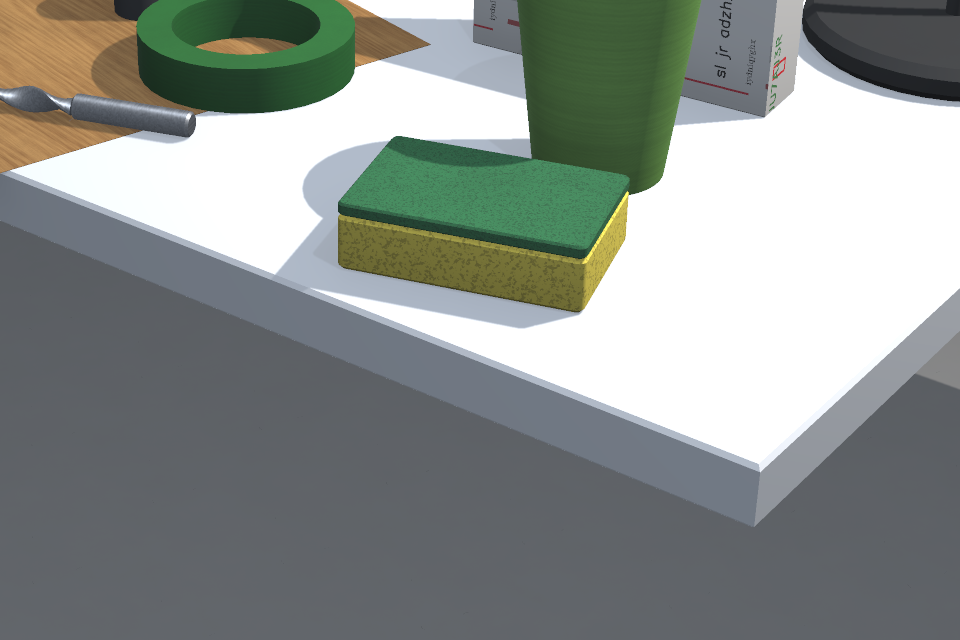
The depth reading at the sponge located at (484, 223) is 97 cm.
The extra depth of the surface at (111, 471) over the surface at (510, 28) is 100 cm.
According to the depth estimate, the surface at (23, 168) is 107 cm from the camera.
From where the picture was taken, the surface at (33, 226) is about 107 cm away.
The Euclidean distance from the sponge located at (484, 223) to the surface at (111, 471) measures 129 cm.
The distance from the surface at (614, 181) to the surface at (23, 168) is 28 cm.
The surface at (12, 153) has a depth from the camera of 108 cm.
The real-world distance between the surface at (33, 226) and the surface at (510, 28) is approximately 28 cm.
